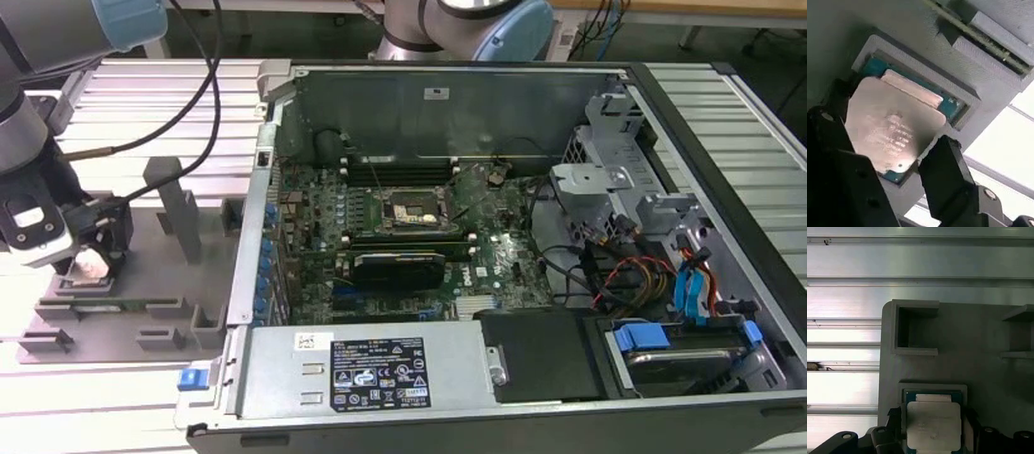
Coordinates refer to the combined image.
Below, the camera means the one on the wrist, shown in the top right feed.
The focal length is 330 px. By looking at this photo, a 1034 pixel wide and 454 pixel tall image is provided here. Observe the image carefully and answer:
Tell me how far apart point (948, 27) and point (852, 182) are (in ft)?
0.267

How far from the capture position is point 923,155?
0.161 meters

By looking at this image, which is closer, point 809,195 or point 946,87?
point 809,195

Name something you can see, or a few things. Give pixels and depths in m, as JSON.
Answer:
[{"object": "cpu", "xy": [883, 129], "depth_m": 0.147}]

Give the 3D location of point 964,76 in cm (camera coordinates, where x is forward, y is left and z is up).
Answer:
(15.4, -1.9, 1.6)

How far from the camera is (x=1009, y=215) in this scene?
0.212 m

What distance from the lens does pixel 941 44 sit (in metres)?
0.147

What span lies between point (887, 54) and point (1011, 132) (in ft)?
0.274

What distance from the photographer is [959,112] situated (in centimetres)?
15.2

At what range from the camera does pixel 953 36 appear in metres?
0.126

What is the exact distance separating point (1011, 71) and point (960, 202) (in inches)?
2.08

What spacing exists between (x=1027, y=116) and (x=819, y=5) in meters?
0.116

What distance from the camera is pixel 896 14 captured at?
0.456 ft

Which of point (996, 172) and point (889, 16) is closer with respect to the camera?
point (889, 16)

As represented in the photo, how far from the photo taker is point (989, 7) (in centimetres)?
14.2

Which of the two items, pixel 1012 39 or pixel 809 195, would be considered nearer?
pixel 809 195

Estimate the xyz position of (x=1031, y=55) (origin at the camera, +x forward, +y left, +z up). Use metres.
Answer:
(0.128, -0.040, 0.021)

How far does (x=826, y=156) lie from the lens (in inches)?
3.46
